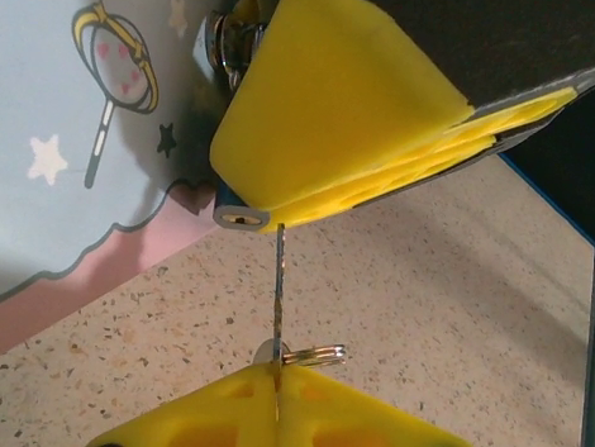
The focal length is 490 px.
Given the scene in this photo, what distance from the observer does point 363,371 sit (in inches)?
9.67

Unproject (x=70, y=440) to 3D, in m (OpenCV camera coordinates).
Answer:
(-0.070, 0.067, 0.149)

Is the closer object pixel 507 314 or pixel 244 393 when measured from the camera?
pixel 244 393

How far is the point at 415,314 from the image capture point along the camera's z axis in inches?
12.01

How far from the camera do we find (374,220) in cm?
35.1

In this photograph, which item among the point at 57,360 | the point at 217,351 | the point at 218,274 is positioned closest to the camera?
the point at 57,360

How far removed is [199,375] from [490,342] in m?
0.222

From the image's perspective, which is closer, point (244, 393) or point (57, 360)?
point (244, 393)

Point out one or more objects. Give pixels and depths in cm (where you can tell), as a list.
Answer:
- padlock [243, 217]: 9.4 cm
- key [279, 277]

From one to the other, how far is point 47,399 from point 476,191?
0.458 metres

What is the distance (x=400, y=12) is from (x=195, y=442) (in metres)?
0.073

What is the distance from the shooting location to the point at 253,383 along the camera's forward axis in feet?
0.270

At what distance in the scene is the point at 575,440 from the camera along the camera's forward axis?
0.317 meters

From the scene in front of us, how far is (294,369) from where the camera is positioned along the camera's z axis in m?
0.088

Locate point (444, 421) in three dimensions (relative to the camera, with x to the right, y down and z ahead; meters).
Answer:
(0.075, 0.101, 0.256)

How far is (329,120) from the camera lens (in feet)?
0.262

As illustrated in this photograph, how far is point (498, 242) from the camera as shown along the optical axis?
1.504 feet
